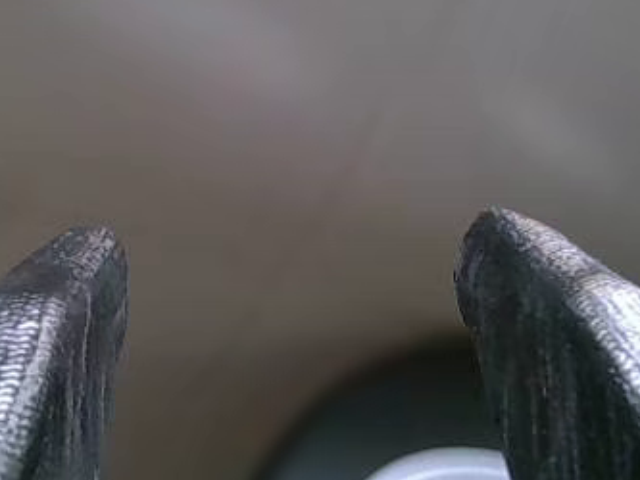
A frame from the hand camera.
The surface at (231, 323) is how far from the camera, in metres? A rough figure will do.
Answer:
approximately 0.43 metres
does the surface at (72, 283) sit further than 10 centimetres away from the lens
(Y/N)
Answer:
N
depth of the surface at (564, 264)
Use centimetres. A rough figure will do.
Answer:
approximately 8 centimetres
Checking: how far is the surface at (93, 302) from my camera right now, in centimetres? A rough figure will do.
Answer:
approximately 8 centimetres
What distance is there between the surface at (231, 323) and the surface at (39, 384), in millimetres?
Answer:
approximately 366 millimetres
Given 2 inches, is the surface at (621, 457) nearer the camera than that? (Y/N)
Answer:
N
